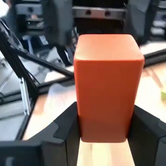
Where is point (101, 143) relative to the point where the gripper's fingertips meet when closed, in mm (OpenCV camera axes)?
(33, 139, 276)

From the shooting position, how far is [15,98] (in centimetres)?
67.7

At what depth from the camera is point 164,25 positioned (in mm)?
171

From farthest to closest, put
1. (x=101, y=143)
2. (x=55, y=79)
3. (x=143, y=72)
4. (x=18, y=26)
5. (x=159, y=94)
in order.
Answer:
(x=55, y=79)
(x=143, y=72)
(x=159, y=94)
(x=101, y=143)
(x=18, y=26)

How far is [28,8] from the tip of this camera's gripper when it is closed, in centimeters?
13.8

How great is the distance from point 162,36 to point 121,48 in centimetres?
12.4

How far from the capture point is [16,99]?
0.68 m

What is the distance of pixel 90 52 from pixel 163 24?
5.76 inches

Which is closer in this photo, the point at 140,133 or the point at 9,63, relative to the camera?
the point at 140,133

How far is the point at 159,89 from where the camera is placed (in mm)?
468

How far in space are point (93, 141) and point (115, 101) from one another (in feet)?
0.12

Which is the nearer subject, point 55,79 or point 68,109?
point 68,109

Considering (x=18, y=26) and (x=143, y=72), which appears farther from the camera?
(x=143, y=72)

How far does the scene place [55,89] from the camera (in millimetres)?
531

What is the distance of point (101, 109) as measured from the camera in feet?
0.27

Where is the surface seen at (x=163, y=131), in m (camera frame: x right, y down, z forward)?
(0.034, 0.020, 0.061)

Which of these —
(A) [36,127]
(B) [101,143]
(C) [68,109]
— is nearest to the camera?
(C) [68,109]

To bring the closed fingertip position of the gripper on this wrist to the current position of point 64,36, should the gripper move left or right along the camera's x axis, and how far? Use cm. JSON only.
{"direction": "left", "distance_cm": 3.2}

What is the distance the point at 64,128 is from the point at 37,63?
542 millimetres

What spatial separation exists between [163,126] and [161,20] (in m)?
0.14

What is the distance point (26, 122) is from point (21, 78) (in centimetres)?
18.0

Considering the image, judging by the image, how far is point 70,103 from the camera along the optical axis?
0.54 m

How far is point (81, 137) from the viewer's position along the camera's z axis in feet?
0.32

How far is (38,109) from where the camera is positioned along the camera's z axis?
0.59 meters

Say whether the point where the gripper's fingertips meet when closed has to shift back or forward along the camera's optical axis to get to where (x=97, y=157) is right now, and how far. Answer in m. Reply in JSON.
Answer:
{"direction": "forward", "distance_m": 0.251}

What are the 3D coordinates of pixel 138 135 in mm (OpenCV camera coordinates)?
(28, 27, 75)

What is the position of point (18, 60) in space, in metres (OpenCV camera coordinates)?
(-0.242, -0.084, 0.571)
